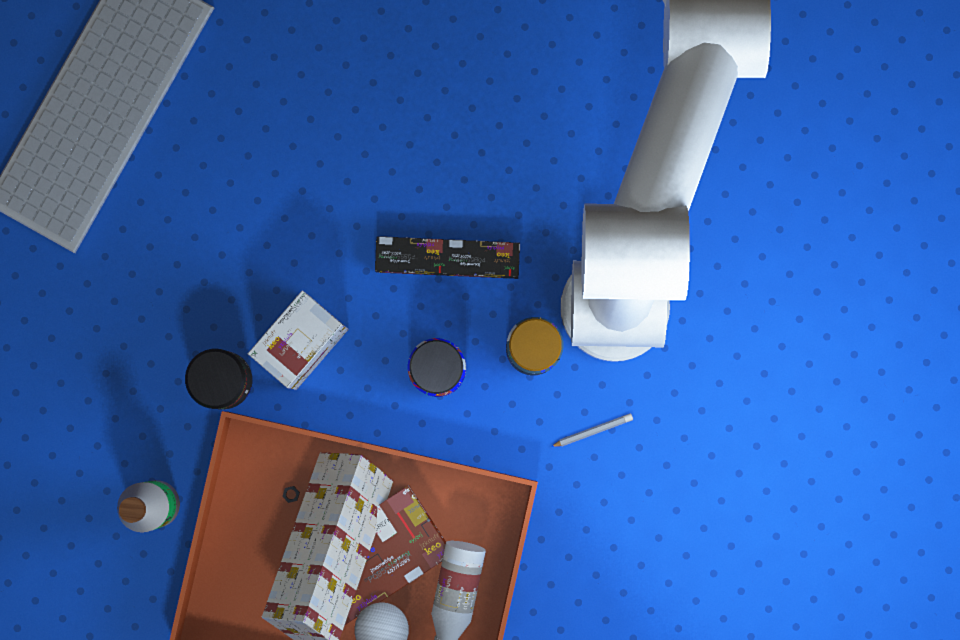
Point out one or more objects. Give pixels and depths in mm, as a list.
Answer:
- pencil (594, 430): 3274 mm
- jar (534, 346): 3135 mm

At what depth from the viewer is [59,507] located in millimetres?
3279

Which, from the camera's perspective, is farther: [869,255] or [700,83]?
[869,255]

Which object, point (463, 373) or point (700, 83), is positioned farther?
point (463, 373)

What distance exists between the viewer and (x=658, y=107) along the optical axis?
2887 millimetres

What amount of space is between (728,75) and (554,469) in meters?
0.62

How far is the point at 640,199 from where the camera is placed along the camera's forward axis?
2.84 metres

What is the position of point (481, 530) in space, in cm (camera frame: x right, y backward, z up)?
(0.2, -327.4, -26.5)

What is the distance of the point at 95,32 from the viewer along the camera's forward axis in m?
3.29

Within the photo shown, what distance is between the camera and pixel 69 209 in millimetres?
3280

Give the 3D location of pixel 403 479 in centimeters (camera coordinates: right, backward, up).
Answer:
(-9.7, -327.7, -20.1)

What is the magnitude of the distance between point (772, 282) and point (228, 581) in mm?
784

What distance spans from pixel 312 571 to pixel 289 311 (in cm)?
31.5

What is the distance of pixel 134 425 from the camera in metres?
3.28

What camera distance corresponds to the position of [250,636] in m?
3.27

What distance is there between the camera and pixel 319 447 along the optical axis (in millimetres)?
3279

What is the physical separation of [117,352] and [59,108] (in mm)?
317
